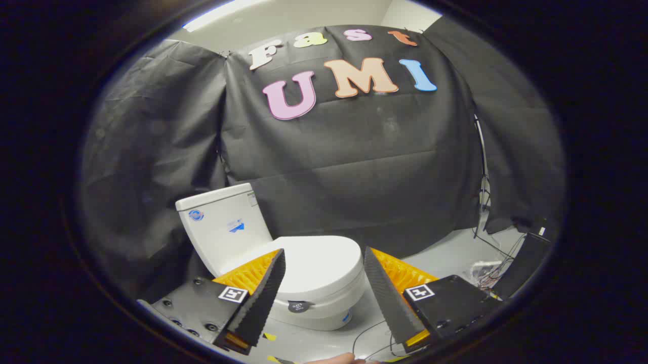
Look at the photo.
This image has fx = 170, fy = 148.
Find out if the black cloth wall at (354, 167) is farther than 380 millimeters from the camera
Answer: Yes
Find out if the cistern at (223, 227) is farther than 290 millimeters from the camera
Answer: Yes
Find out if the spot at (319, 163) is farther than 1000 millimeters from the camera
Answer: No
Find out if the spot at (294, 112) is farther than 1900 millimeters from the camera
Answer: No
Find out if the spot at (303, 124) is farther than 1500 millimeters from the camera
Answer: No
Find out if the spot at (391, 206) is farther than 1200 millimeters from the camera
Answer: No
